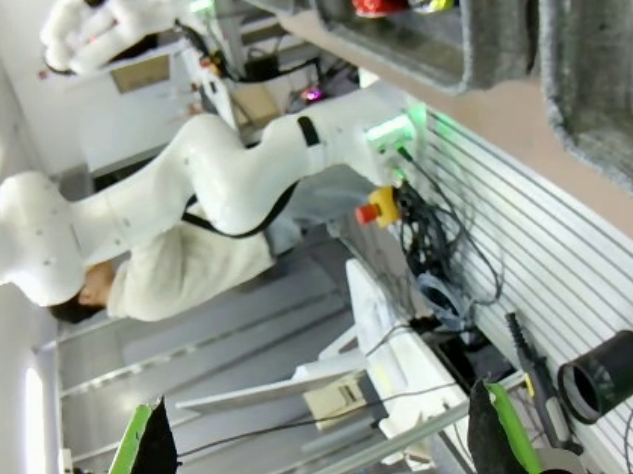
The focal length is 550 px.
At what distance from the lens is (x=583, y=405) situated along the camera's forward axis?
0.582 m

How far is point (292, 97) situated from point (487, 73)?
2.655 meters

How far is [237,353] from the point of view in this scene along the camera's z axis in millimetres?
3775

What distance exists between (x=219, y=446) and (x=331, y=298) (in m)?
1.399

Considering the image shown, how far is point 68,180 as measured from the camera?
16.052 feet

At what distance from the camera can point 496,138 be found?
0.505 m

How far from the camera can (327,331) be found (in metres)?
3.930

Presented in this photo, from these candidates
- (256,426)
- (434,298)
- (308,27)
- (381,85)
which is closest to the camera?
(308,27)

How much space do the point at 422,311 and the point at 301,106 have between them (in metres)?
1.923

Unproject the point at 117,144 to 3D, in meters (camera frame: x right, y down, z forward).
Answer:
(-1.861, -0.884, 4.891)

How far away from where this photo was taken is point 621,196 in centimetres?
36.5

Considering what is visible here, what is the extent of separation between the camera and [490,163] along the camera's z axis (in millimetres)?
782

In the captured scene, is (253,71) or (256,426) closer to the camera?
(253,71)

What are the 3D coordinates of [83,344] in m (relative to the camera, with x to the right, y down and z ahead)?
(-1.714, 0.785, 3.759)

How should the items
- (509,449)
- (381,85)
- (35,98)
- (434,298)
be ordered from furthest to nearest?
(35,98)
(434,298)
(381,85)
(509,449)

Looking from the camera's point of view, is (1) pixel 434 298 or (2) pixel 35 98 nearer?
(1) pixel 434 298

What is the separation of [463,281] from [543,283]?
25.1 centimetres

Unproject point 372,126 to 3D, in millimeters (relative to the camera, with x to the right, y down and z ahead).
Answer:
(97, -193, 942)

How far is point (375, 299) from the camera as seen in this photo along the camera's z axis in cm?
117.9

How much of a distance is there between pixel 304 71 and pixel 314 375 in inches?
78.39

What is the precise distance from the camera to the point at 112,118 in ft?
15.530

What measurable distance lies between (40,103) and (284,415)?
3464 millimetres

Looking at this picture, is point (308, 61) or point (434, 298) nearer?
point (434, 298)
